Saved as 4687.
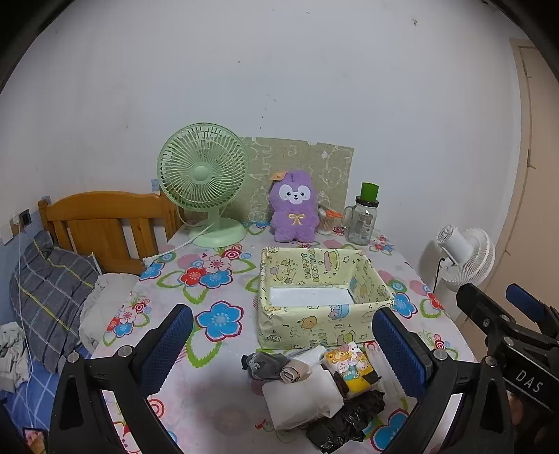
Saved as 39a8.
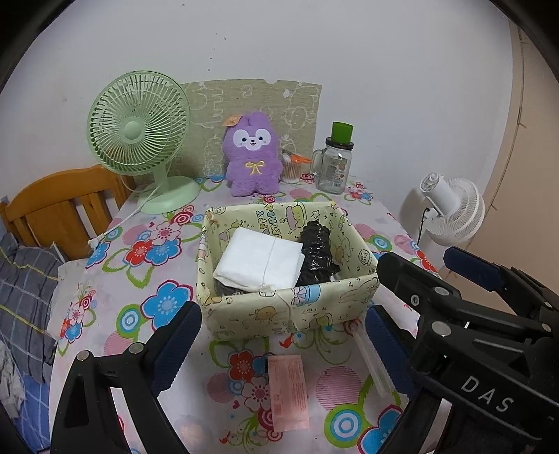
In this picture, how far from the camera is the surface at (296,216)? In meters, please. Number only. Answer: 0.315
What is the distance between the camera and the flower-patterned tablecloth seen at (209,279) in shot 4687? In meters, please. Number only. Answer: 0.442
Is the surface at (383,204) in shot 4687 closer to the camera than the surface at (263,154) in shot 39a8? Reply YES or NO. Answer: NO.
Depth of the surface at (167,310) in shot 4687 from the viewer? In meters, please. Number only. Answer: 0.348
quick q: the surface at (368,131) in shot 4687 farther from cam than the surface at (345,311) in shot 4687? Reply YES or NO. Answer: YES.
